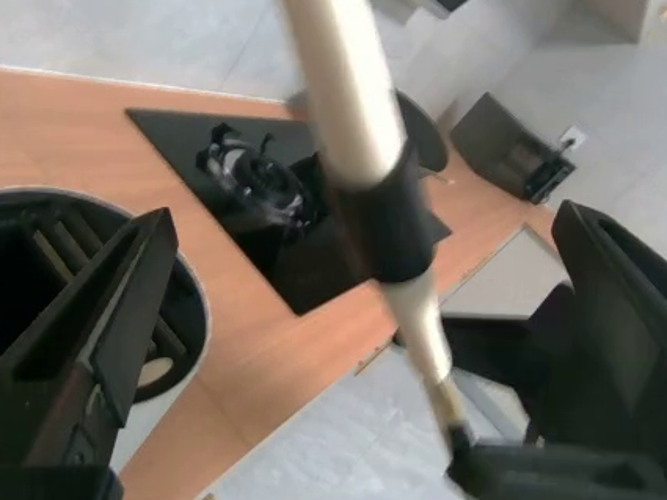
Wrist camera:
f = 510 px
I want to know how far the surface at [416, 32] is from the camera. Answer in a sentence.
I'd estimate 116.2 centimeters.
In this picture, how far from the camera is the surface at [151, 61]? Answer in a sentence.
The camera is 76.3 centimeters from the surface at [151, 61].
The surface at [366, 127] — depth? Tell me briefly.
About 10.2 centimeters from the camera.
